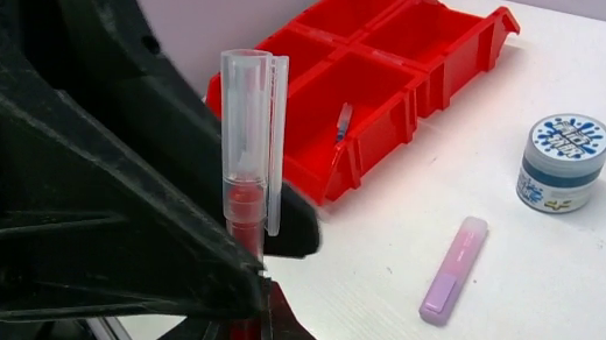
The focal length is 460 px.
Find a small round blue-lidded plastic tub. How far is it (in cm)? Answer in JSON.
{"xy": [569, 144], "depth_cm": 39.6}
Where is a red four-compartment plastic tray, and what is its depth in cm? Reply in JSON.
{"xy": [389, 56], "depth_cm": 52.5}
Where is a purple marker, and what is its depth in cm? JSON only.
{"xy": [436, 307], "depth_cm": 39.9}
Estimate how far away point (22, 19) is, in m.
0.127
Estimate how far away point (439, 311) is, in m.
0.396
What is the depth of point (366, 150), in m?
0.497
